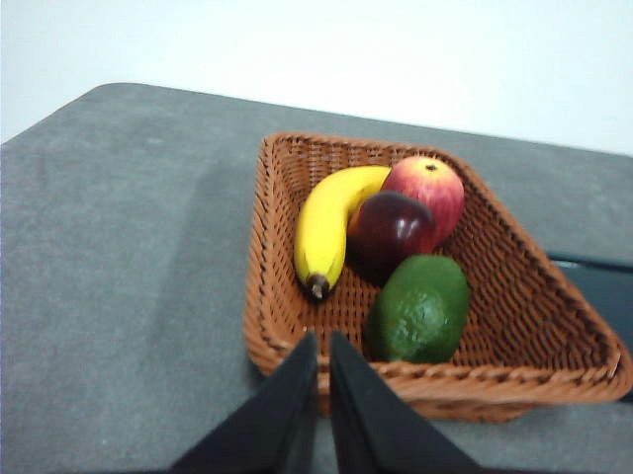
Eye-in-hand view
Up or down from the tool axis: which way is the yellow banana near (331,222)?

For pointing at the yellow banana near (331,222), the required vertical shift in the end effector's frame is down.

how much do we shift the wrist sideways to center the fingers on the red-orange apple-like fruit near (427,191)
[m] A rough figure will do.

Approximately 0.08 m right.

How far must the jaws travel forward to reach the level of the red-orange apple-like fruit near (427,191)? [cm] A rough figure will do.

The red-orange apple-like fruit near (427,191) is 23 cm ahead.

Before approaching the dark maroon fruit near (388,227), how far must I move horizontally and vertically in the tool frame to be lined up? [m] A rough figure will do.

To center the dark maroon fruit near (388,227) on the tool axis, the gripper moves 0.04 m right and 0.03 m down.

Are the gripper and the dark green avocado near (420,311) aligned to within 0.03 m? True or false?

false

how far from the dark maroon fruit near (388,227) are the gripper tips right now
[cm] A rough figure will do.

19 cm from the fingertips.

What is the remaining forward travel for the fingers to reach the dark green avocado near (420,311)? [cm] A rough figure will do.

About 11 cm.

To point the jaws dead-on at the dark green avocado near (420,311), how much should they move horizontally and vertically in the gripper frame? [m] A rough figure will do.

Aligning the claw with the dark green avocado near (420,311) in the end effector's frame takes 0.05 m right and 0.05 m down.

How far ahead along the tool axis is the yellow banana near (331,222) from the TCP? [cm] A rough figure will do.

Around 20 cm to go.

